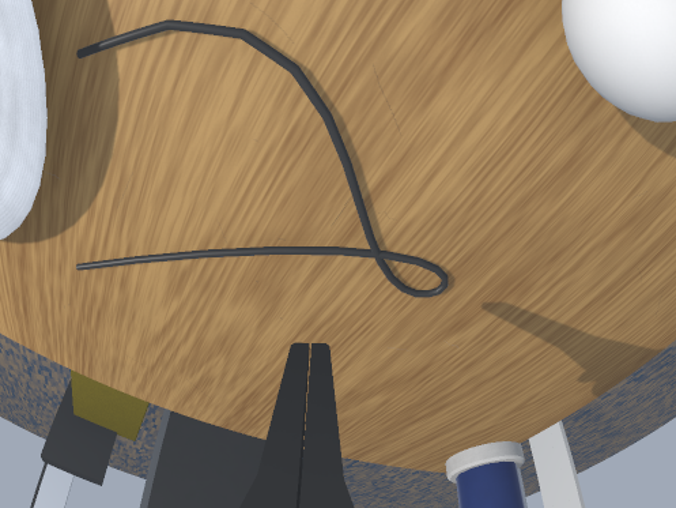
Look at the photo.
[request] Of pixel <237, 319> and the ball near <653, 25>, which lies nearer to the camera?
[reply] The ball near <653, 25>.
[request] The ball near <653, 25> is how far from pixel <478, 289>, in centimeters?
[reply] 16.4 cm.
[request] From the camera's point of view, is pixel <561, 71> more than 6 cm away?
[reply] Yes.
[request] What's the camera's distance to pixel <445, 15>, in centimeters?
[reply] 12.2 cm.
